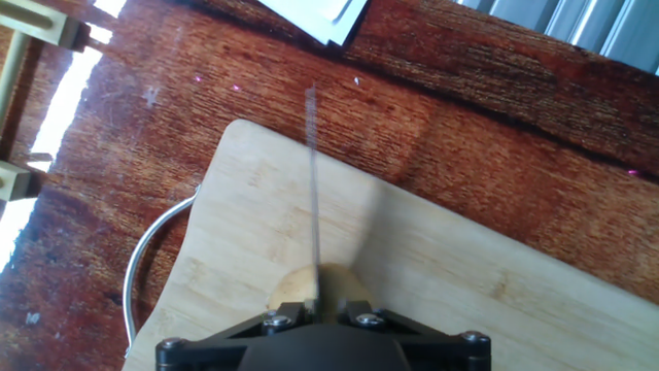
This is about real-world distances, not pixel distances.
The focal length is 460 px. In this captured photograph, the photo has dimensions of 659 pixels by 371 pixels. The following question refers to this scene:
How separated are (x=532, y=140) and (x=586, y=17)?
87mm

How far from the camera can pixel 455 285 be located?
303 mm

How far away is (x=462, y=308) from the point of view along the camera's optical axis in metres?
0.303

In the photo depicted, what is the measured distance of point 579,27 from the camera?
1.008 ft

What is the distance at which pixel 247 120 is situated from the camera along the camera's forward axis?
32.0cm

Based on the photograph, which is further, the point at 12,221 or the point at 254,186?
the point at 12,221

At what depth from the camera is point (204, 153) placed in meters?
0.323

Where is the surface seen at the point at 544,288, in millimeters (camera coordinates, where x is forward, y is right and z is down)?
(300, 135, 68)

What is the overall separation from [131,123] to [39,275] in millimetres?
129

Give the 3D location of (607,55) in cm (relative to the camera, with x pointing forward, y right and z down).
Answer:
(30.7, 18.0, -8.3)

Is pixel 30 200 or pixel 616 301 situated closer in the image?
pixel 616 301

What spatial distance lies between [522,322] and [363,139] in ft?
0.516

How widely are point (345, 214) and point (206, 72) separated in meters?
0.136

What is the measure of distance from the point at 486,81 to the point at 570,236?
11.8 cm

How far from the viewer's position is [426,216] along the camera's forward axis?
301 millimetres

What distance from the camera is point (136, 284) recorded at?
0.331 m

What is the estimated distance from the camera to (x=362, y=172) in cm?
30.4

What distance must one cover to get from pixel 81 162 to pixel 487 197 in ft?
0.926

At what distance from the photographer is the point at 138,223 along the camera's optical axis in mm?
328

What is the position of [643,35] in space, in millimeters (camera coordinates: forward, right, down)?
(306, 204, -95)

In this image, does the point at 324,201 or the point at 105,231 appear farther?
the point at 105,231
